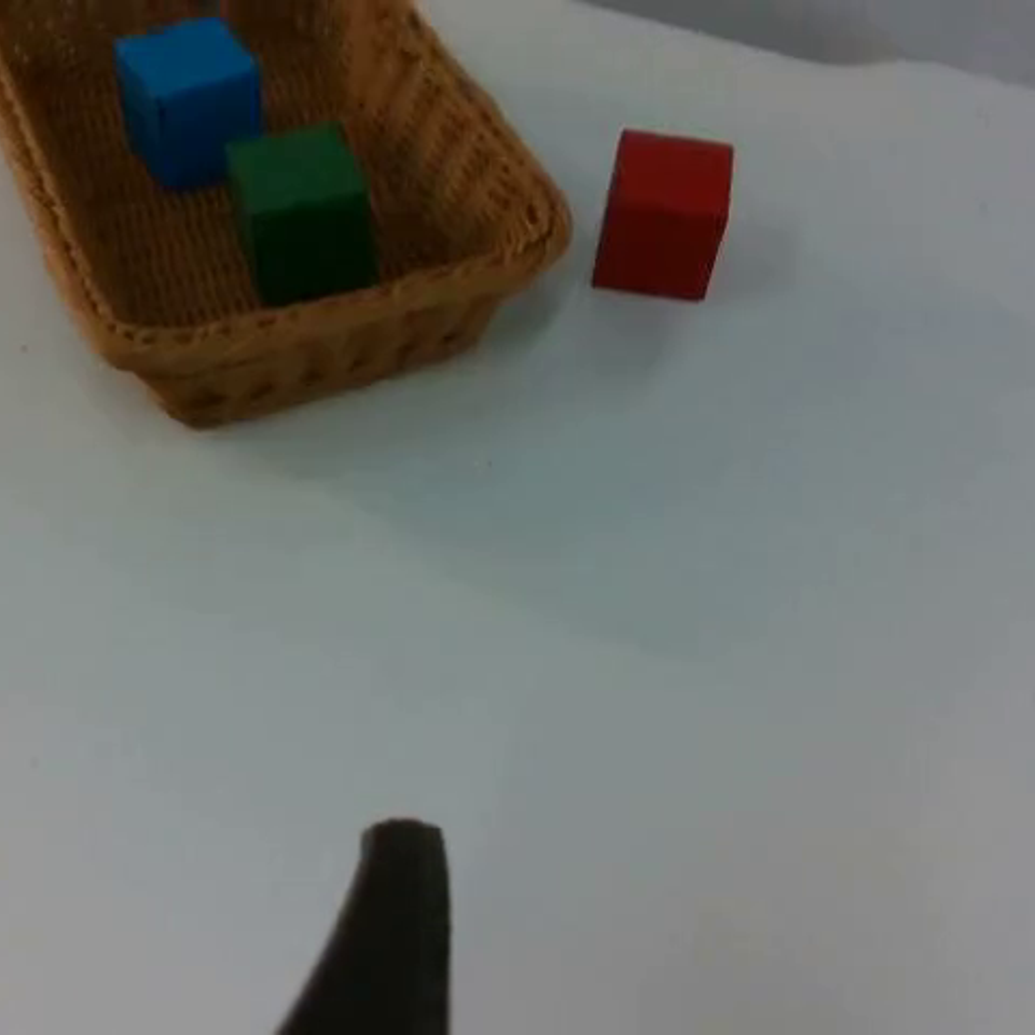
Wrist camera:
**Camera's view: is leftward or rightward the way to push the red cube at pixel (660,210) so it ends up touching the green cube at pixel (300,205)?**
leftward

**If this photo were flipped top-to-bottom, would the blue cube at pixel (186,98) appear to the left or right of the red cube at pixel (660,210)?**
left

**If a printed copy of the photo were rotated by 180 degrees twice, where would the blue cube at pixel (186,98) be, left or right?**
left

